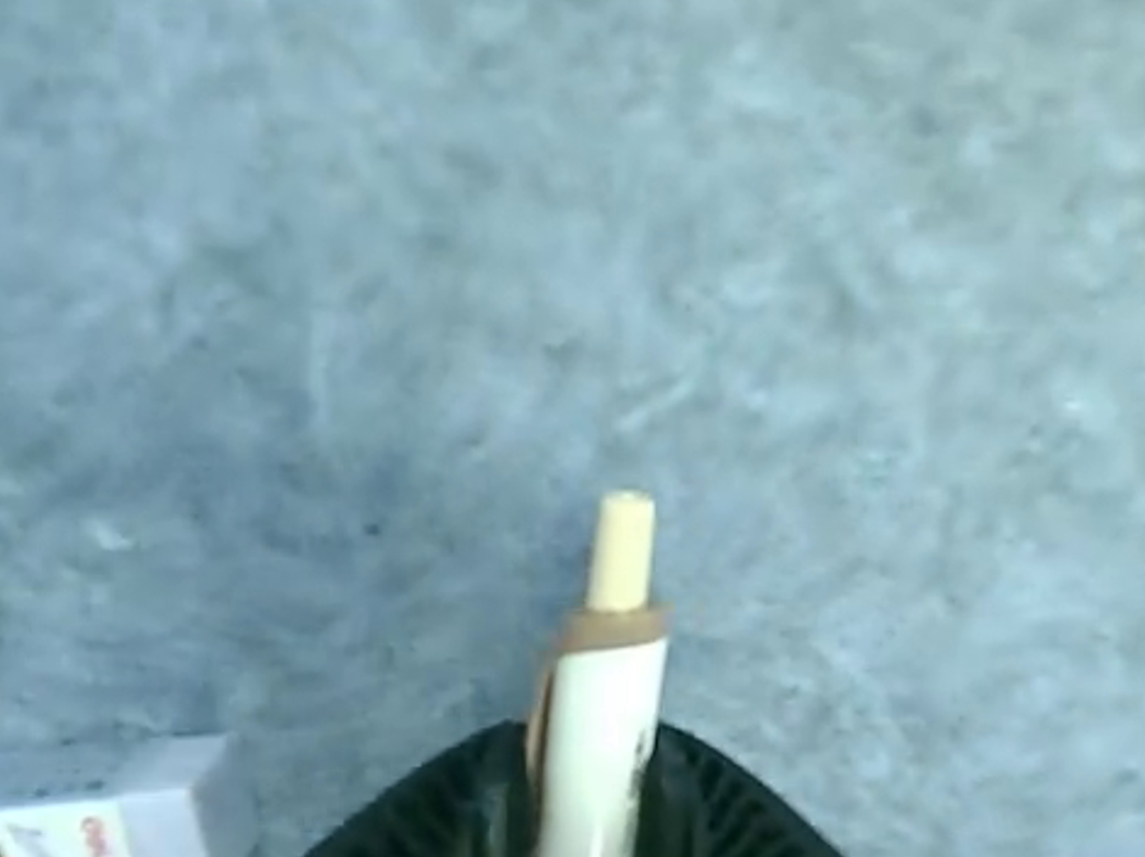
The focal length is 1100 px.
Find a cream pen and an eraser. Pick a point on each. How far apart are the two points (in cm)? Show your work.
Cream pen: at (610, 587), depth ≈ 12.1 cm
Eraser: at (35, 855), depth ≈ 12.7 cm
Offset across the image ≈ 7.3 cm
Depth offset = 12.7 − 12.1 = 0.6 cm
Straight-line distance = √(offset across the image² + depth offset²) = √(7.3² + 0.6²) = 7.3 cm
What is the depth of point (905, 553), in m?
0.126
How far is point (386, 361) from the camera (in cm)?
11.9
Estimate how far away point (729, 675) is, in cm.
13.2
